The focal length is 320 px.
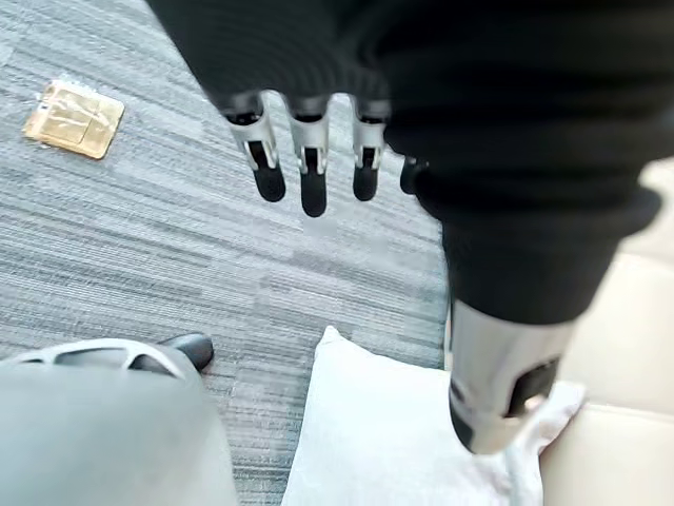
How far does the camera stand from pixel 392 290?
71.3cm

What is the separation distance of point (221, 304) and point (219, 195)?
20.3 centimetres

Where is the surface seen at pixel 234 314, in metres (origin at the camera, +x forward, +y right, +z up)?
(0.560, -0.198, -0.093)

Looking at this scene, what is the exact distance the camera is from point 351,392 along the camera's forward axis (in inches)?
19.87

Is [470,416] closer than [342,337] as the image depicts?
Yes

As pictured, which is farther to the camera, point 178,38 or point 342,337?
point 342,337

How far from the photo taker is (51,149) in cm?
49.9

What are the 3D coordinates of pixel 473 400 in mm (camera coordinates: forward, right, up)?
(75, 30, -32)

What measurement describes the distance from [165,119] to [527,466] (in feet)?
2.503

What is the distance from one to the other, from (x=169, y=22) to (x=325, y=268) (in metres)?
0.597

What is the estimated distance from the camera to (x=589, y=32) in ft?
0.125

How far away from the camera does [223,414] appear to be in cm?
51.7

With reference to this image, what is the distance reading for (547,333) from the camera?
0.059 metres

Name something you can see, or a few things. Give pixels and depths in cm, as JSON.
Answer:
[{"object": "small gold square", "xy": [74, 118], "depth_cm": 52.1}]

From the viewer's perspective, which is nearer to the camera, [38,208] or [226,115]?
[226,115]

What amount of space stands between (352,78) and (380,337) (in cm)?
64.4

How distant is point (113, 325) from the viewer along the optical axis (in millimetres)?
484

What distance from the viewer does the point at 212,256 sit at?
0.567 m
